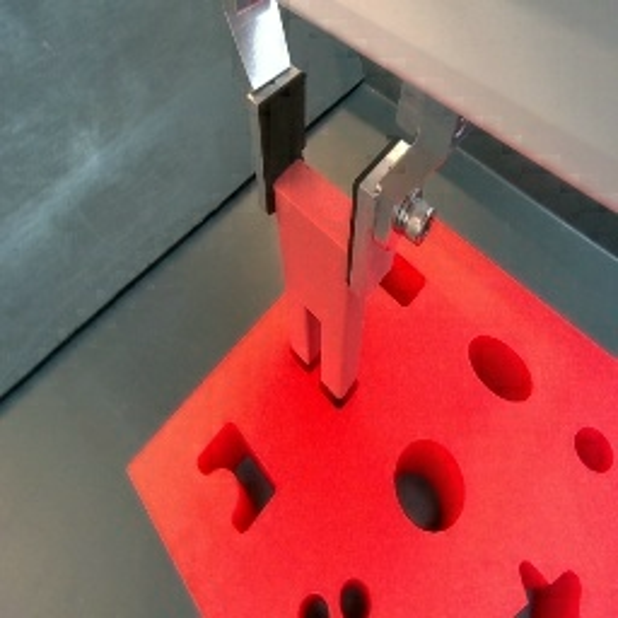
The distance from the camera to point (544, 394) comes out to 21 cm.
The camera depth at point (259, 80) is 12 cm.
The Euclidean distance from point (71, 544) to point (491, 37) measures 29 cm.
Along the camera's viewing axis, point (365, 570) is 18 cm out.
The picture puts point (71, 544) at a depth of 24 cm.
